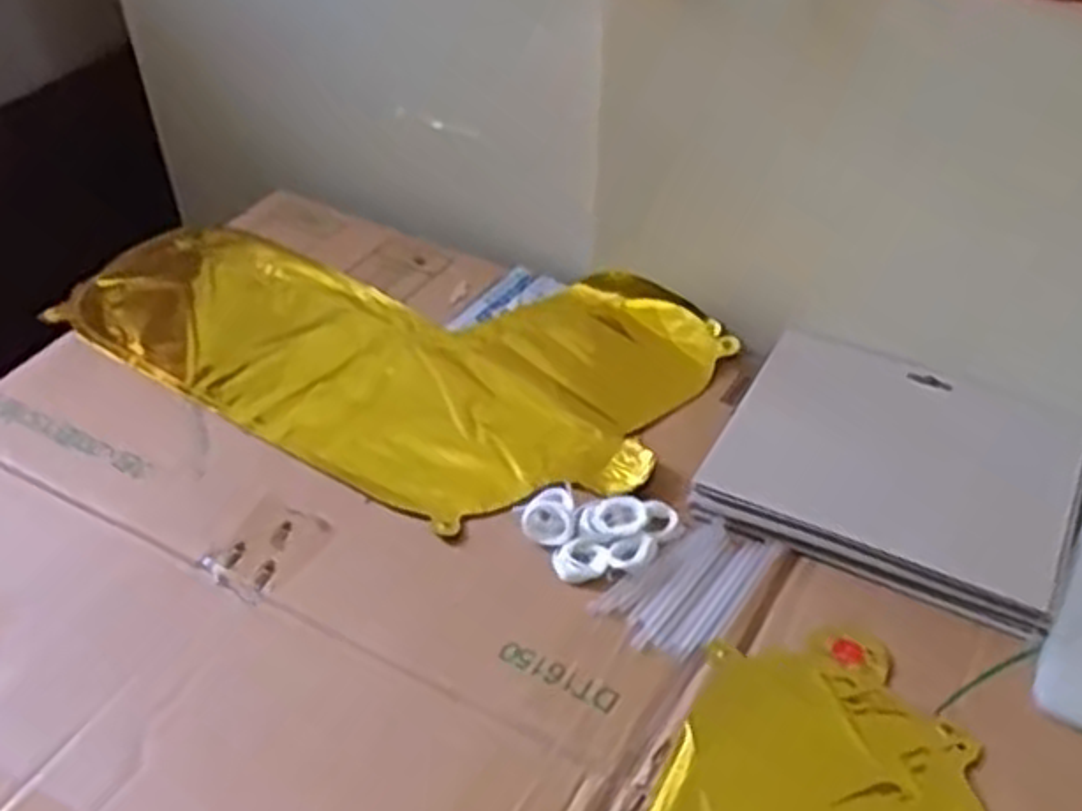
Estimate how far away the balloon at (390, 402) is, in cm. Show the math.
Endpoints: (43, 315), (707, 390)
Physical span ≈ 42.9 cm
Span in the image = sqrt((707 - 43)^2 + (390 - 315)^2) = 668 px
Focal length ≈ 1120 px
Depth = focal length * physical span / span in the image = 1120 * 42.9 / 668 = 71.9 cm
